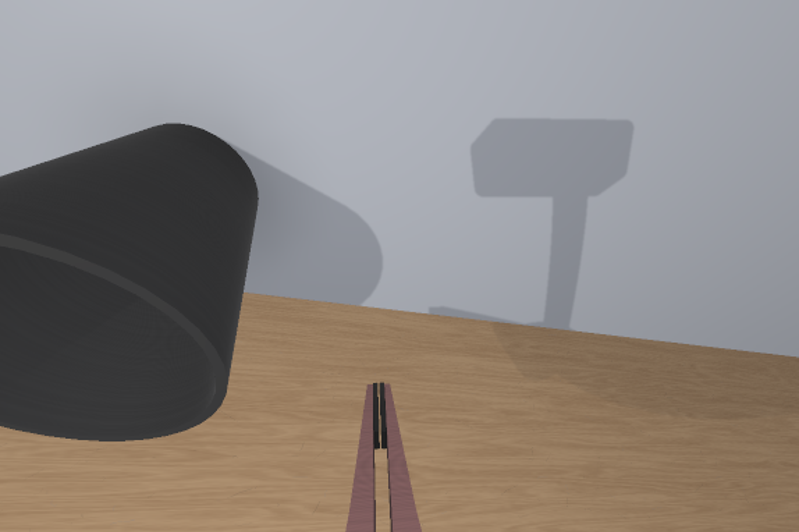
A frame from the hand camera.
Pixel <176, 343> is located 8.4 centimetres from the end effector's fingertips.
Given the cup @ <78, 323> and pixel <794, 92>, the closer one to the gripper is the cup @ <78, 323>.
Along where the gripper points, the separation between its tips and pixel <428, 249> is 8.9 centimetres.
